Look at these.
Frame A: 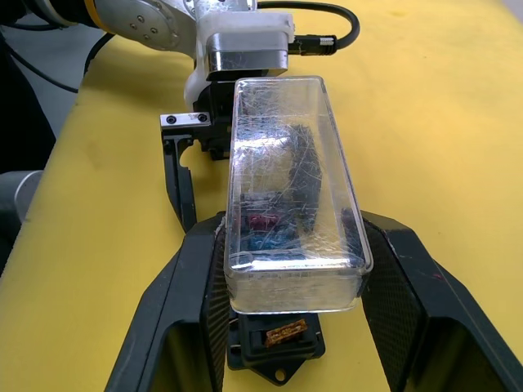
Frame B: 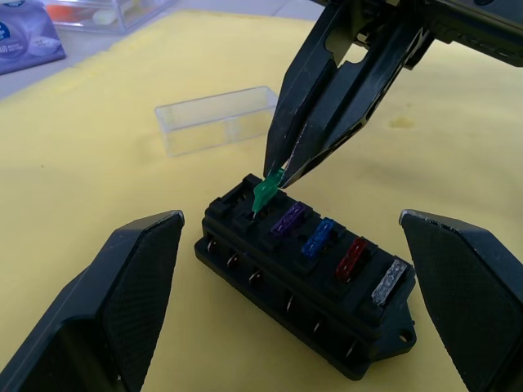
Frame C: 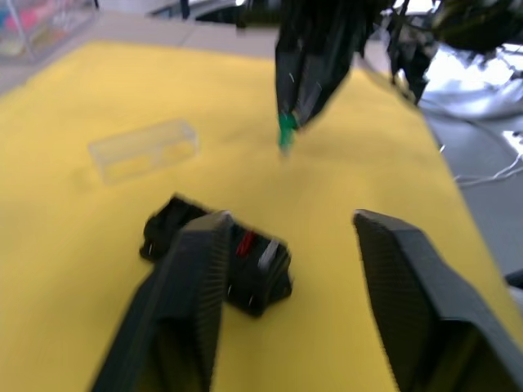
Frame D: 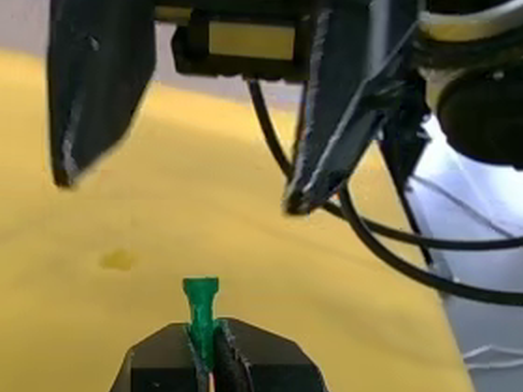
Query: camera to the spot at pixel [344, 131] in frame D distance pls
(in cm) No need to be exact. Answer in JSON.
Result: {"value_cm": 12}
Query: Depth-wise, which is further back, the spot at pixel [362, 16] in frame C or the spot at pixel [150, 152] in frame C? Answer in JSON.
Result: {"value": "spot at pixel [150, 152] in frame C"}
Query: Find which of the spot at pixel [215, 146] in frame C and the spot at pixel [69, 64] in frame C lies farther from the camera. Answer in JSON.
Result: {"value": "spot at pixel [69, 64] in frame C"}
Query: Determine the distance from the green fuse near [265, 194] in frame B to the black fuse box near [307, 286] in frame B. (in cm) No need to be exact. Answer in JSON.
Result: {"value_cm": 4}
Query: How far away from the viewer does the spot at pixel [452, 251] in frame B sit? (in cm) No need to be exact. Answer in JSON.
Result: {"value_cm": 8}
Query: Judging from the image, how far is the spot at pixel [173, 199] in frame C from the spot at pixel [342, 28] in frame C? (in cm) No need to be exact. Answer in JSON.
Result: {"value_cm": 14}
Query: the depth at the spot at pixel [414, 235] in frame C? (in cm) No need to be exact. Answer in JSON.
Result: {"value_cm": 7}
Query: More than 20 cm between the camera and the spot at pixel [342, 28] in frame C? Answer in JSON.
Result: {"value": false}
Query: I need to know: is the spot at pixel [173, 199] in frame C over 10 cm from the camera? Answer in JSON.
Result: {"value": true}
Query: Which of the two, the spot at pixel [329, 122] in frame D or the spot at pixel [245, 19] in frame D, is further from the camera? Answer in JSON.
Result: {"value": "spot at pixel [245, 19] in frame D"}
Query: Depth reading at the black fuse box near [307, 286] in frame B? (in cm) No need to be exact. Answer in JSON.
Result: {"value_cm": 12}
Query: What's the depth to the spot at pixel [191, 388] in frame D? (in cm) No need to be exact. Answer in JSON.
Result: {"value_cm": 7}
